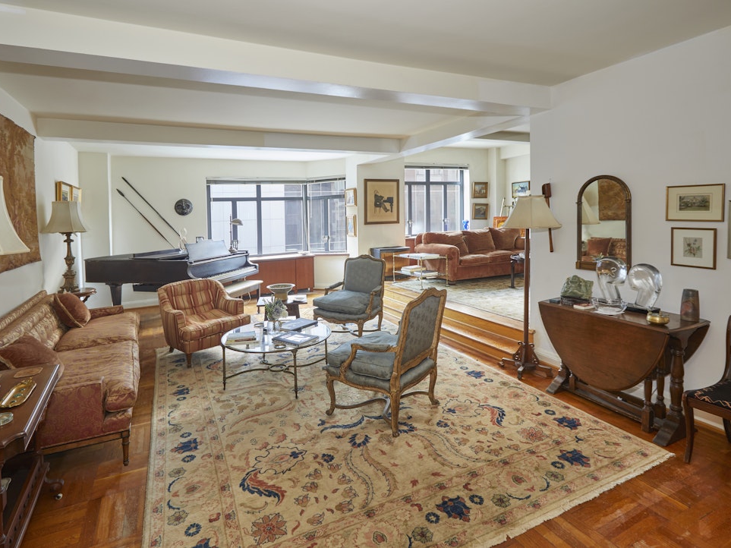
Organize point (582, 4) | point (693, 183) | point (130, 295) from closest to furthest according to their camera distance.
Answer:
point (582, 4) → point (693, 183) → point (130, 295)

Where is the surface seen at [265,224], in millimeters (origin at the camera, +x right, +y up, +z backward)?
(-1944, 962, -8332)

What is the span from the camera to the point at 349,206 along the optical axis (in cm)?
794

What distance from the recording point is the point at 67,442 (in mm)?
2335

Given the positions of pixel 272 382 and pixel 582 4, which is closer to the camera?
pixel 582 4

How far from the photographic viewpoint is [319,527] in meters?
2.02

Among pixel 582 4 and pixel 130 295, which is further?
pixel 130 295

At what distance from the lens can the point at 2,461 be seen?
1.50 metres

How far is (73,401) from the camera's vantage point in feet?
7.61

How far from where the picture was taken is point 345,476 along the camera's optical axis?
7.87 feet

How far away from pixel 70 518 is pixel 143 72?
8.07 feet

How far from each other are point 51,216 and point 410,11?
405 cm

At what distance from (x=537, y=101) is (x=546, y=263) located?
1426mm

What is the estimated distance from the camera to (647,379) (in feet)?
9.30

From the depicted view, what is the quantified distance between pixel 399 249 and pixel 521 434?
535 centimetres

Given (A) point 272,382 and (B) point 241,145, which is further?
(B) point 241,145

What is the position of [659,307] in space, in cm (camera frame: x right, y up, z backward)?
(207, -24, -314)

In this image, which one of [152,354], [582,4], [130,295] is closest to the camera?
[582,4]

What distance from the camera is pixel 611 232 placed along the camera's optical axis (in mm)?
3458

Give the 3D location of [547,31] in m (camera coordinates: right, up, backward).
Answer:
(1.09, 1.46, -2.65)

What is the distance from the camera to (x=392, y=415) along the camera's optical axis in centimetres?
282

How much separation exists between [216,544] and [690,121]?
3.70 meters

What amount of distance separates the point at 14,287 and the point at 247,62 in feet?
8.50
